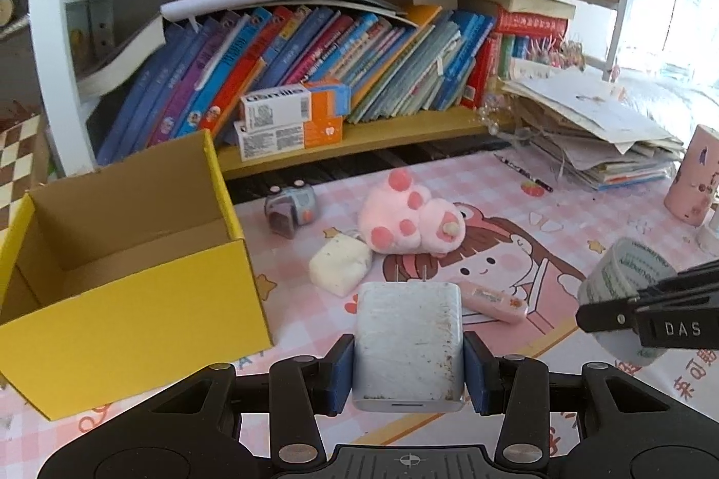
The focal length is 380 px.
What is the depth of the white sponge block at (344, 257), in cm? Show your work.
True size: about 6.1 cm
Endpoints: (322, 289), (359, 238)
Apparent size = sqrt((359 - 322)^2 + (289 - 238)^2) = 63 px
Depth = focal length * true size / apparent size = 380 * 6.1 / 63 = 36.8 cm
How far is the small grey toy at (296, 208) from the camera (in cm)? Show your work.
True size: about 5.9 cm
Endpoints: (265, 217), (317, 203)
Apparent size = sqrt((317 - 265)^2 + (217 - 203)^2) = 54 px
Depth = focal length * true size / apparent size = 380 * 5.9 / 54 = 41.5 cm
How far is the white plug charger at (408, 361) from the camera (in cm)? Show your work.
True size: about 5.1 cm
Endpoints: (407, 413), (410, 281)
Apparent size = sqrt((410 - 407)^2 + (413 - 281)^2) = 132 px
Depth = focal length * true size / apparent size = 380 * 5.1 / 132 = 14.7 cm
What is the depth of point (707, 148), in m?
0.468
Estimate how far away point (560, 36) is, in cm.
69.9
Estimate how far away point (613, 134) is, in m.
0.453
